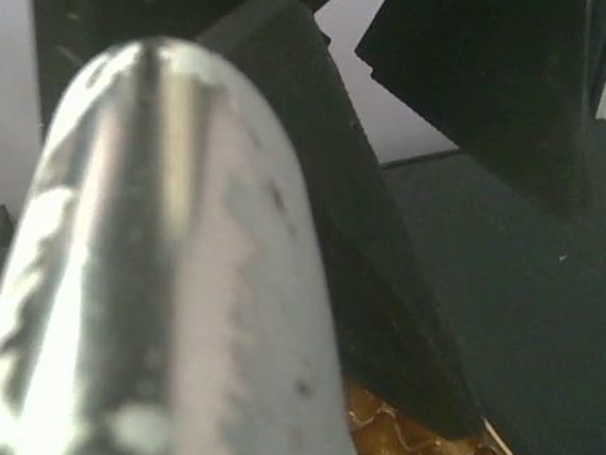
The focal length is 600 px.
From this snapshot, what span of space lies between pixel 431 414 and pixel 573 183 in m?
0.064

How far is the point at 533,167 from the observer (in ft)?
0.495

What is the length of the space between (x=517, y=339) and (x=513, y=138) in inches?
15.18

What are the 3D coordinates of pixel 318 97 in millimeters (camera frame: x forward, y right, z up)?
(79, 2, 17)

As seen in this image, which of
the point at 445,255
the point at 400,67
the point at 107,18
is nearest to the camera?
the point at 107,18

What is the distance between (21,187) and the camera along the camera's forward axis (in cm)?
65.3

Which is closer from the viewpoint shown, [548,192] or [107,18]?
[107,18]

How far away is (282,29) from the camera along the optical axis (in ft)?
0.242

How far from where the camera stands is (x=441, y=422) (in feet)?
0.430

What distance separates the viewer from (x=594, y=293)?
538mm

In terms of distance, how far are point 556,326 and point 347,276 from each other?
0.454 m

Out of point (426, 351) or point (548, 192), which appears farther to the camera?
point (548, 192)

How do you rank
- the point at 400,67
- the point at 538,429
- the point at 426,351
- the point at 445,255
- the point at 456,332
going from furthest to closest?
the point at 445,255
the point at 456,332
the point at 538,429
the point at 400,67
the point at 426,351

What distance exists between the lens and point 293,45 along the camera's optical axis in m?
0.075

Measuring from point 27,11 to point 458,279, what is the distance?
1.558 ft

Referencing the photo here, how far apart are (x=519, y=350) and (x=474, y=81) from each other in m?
0.390

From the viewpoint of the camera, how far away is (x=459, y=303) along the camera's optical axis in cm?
53.1

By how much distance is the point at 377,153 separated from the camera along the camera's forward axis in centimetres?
77.7

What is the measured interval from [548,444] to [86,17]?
1.431ft

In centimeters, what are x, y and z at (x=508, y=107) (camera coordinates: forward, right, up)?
(14.5, 4.6, 2.7)

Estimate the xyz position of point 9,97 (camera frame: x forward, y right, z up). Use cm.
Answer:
(59.0, -30.7, 13.6)

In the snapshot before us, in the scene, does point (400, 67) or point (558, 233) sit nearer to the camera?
point (400, 67)

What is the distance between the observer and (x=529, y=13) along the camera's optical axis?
0.128 m
